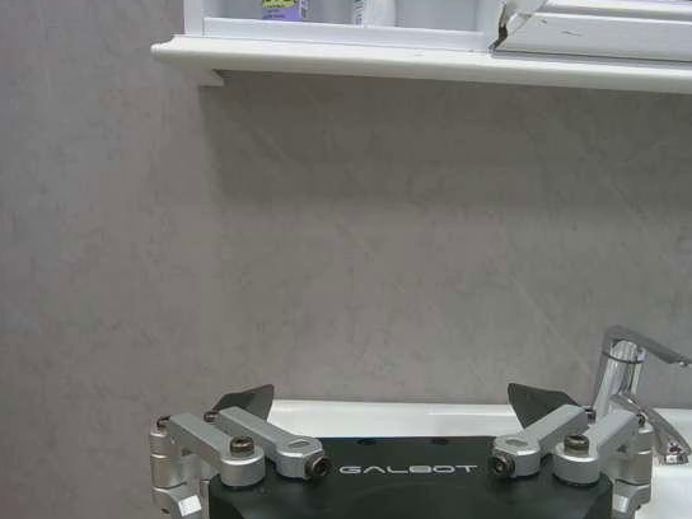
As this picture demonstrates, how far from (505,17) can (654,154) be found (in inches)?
10.56

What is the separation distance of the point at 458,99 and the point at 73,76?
0.423 meters

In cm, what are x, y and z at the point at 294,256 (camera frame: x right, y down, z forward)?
(-6.0, -0.3, 58.7)

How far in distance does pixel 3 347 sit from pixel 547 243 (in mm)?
664

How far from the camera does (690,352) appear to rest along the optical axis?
1.982ft

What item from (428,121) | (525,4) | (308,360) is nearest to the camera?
(525,4)

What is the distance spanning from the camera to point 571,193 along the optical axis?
57.2 cm

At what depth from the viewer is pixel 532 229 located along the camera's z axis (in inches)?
22.82

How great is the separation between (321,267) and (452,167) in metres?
0.189

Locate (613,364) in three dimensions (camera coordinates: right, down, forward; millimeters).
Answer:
(283, 111, 512)

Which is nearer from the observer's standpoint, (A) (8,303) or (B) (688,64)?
(B) (688,64)

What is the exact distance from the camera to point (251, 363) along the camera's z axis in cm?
60.9

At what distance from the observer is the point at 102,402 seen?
62.0 cm

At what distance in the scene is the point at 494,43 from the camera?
1.447ft

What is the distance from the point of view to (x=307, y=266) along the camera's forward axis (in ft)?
1.931

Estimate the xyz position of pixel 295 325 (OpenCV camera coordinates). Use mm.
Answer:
(-60, 79, 601)

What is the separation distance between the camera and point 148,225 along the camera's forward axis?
0.584 meters

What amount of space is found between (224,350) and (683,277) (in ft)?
1.854

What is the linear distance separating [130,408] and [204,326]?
0.145 meters

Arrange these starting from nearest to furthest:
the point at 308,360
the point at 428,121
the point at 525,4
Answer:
the point at 525,4 → the point at 428,121 → the point at 308,360

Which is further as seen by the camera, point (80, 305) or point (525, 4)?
point (80, 305)

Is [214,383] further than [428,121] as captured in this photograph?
Yes

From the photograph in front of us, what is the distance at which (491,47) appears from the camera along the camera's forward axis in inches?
17.50
